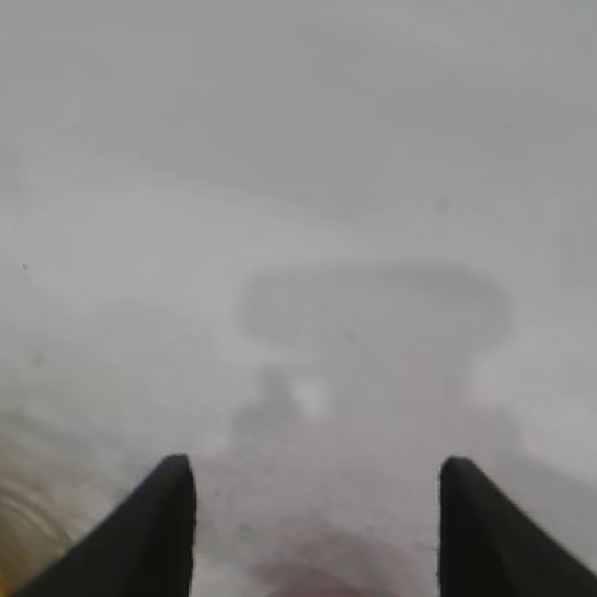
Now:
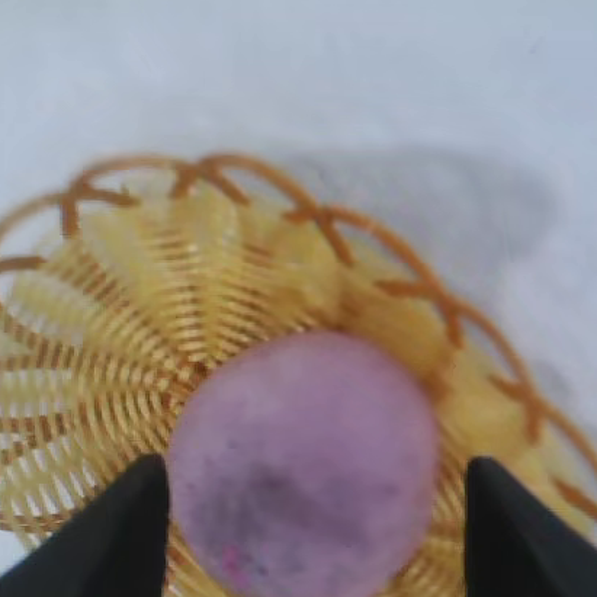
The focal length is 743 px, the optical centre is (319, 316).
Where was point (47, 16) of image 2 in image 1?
out of view
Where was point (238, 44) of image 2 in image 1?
out of view
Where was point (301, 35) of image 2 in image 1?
out of view
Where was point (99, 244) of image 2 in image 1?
out of view
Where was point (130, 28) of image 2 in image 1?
out of view
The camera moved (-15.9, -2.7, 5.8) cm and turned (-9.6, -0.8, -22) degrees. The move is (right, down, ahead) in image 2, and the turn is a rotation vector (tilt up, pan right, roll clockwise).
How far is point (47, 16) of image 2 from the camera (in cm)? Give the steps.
In image 1: out of view, so can't triangulate
Depth by eye ≈ 19.7 cm
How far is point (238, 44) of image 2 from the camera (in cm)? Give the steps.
In image 1: out of view, so can't triangulate
Depth by eye ≈ 19.2 cm
